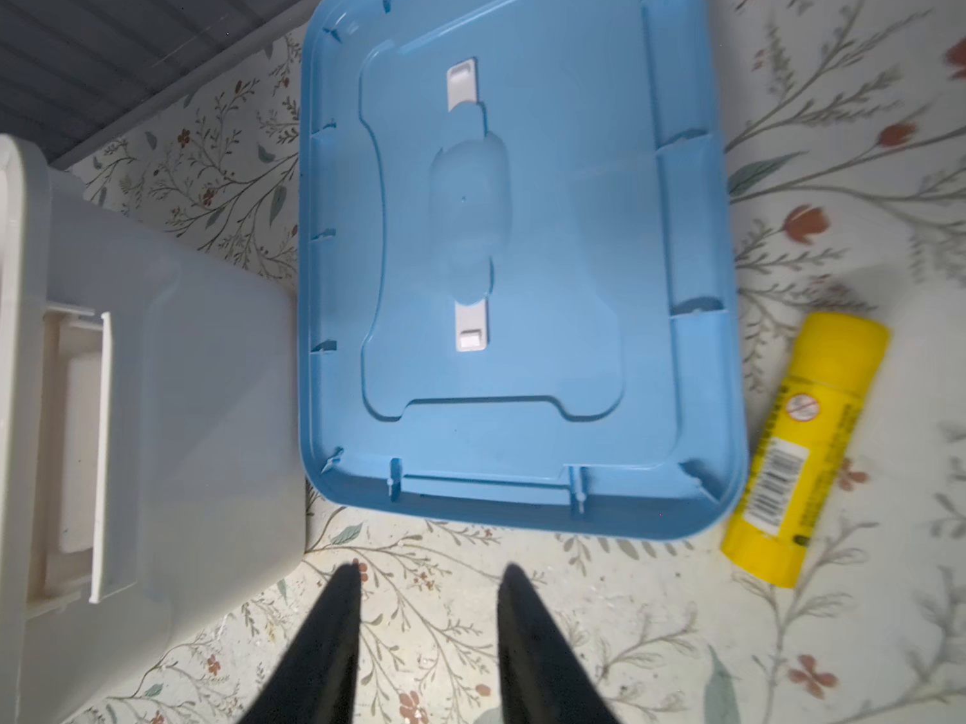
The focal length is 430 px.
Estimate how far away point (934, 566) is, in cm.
15.7
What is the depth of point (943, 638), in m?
0.155
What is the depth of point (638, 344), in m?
0.205
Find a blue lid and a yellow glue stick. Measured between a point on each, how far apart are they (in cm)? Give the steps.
Blue lid: pixel (517, 253), depth ≈ 23.8 cm
Yellow glue stick: pixel (804, 446), depth ≈ 15.8 cm
Offset in the image plane ≈ 12.1 cm
Depth offset = 23.8 − 15.8 = 8.0 cm
Total distance = √(offset in the image plane² + depth offset²) = √(12.1² + 8.0²) = 14.5 cm
